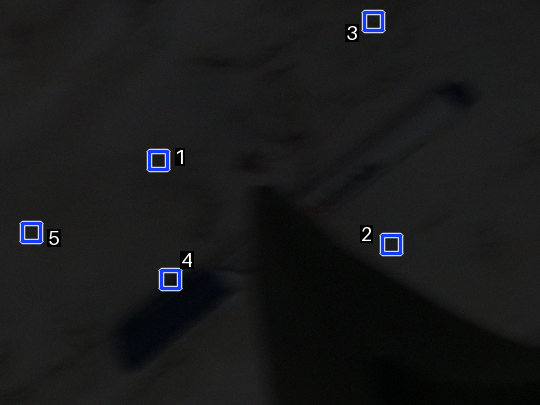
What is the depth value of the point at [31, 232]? Roughly 253 millimeters.
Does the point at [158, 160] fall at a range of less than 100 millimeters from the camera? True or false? False.
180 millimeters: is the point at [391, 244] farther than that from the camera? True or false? True.
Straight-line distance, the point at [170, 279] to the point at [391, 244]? Roughly 75 millimeters.
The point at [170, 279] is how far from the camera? Roughly 264 millimeters.
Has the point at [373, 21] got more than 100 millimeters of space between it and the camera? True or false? True.
